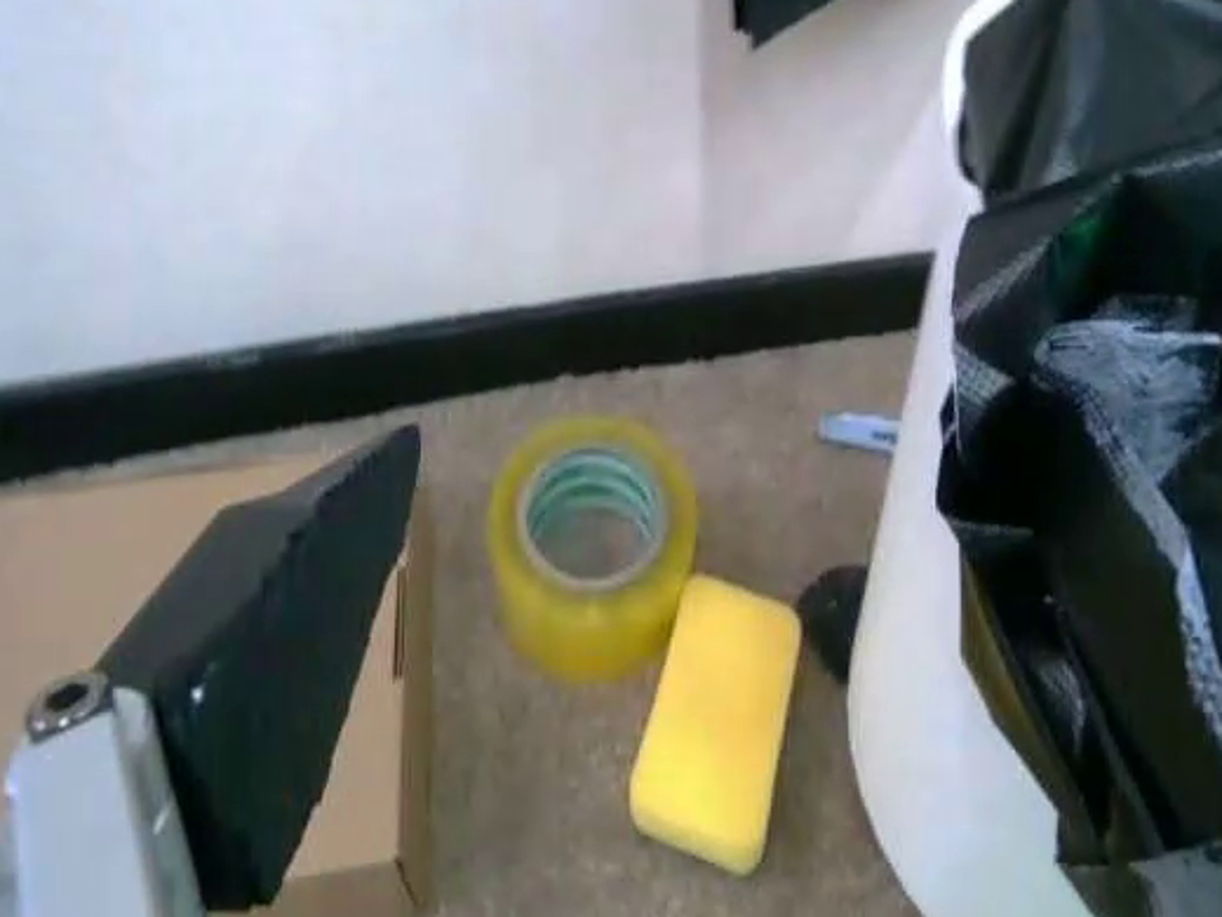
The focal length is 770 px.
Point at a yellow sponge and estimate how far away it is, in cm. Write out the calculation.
Location: (713, 741)
Opposite edges: (651, 707), (781, 740)
Size in the image = sqrt((781 - 651)^2 + (740 - 707)^2) = 134 px
Physical size ≈ 6.8 cm
Distance from the camera = focal length * physical size / size in the image = 770 * 6.8 / 134 = 39.1 cm
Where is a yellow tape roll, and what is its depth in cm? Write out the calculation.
Location: (588, 624)
Opposite edges: (489, 549), (694, 549)
Size in the image = 694 - 489 = 205 px
Physical size ≈ 11.6 cm
Distance from the camera = focal length * physical size / size in the image = 770 * 11.6 / 205 = 43.6 cm
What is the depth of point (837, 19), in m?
0.470
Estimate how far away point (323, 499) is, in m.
0.096
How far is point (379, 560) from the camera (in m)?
0.110
